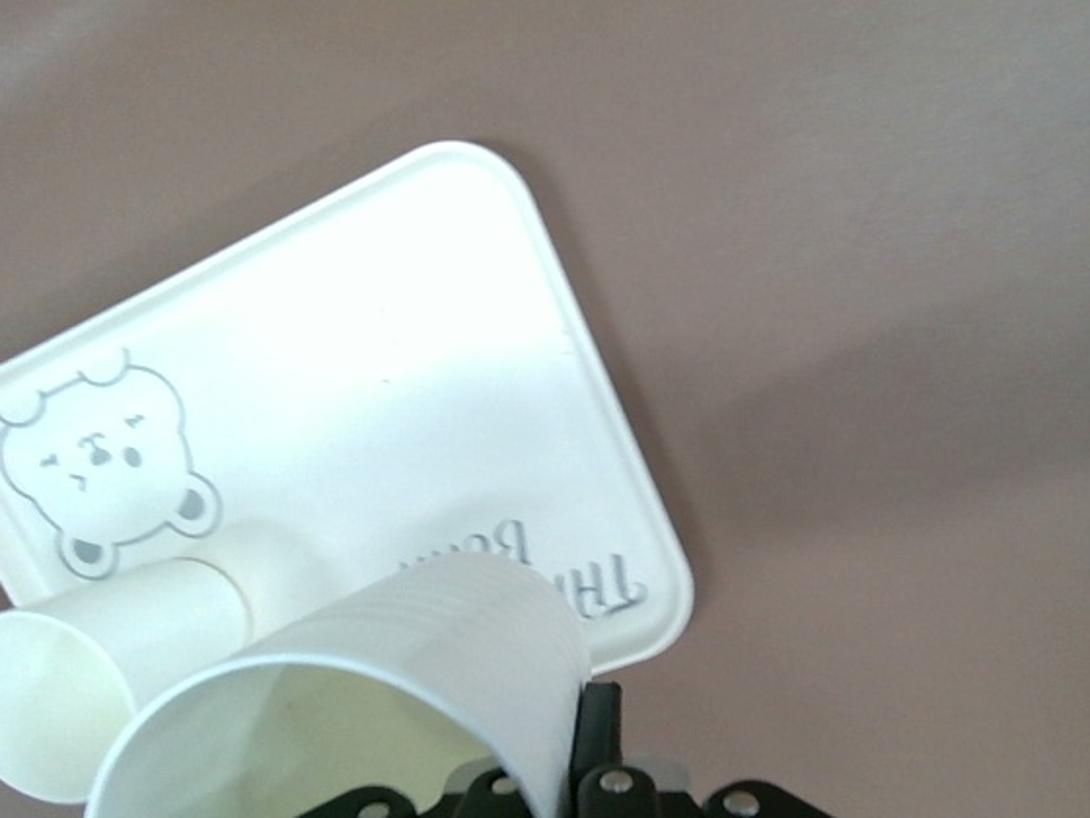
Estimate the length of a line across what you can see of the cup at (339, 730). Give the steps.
Physical size ≈ 7.5 cm
Edges: (122, 735), (574, 726)
Size in the image = √((574 - 122)² + (735 - 726)²) = 452 px
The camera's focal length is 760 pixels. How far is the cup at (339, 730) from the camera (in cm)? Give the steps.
Distance = focal length · physical size / size in the image = 760 · 7.5 / 452 = 12.6 cm
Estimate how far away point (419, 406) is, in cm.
32.1
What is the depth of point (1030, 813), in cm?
31.7
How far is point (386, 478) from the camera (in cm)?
33.0
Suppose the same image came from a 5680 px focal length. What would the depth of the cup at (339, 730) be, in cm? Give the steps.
Distance = focal length · physical size / size in the image = 5680 · 7.5 / 452 = 94.2 cm
